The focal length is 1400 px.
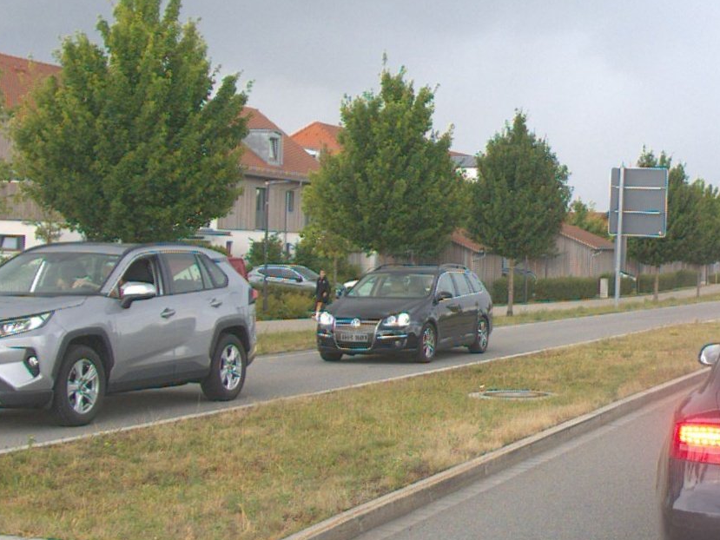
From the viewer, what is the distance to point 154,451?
10.8 m

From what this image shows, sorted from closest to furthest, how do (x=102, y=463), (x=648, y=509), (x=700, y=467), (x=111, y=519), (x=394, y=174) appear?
(x=700, y=467), (x=111, y=519), (x=648, y=509), (x=102, y=463), (x=394, y=174)

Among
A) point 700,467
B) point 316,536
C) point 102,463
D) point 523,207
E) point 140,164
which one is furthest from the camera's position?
point 523,207

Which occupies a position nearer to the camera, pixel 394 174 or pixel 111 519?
pixel 111 519

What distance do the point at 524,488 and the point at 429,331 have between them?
474 inches

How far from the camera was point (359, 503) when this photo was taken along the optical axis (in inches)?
338

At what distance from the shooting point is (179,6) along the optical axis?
28.3 m

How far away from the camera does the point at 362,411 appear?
13.2m

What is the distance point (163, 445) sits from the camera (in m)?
10.9

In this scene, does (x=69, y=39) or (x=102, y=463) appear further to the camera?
(x=69, y=39)

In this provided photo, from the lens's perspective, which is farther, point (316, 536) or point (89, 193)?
point (89, 193)

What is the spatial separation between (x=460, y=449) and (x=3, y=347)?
14.2 ft

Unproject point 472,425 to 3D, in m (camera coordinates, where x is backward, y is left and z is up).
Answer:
(-12.15, -0.98, -1.29)

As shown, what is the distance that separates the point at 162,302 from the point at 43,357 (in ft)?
6.55

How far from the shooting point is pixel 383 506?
8.37m

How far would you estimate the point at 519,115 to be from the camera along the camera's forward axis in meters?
50.6

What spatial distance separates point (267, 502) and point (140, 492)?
3.05 ft

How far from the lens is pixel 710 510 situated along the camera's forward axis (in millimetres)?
5156

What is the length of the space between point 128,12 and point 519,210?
23448 mm

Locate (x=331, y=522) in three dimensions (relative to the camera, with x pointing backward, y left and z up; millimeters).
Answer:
(-8094, 156, -1364)

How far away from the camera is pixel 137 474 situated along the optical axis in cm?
951

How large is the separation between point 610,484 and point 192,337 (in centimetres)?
628

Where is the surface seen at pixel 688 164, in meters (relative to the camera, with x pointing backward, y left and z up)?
(-71.76, -17.05, 5.26)
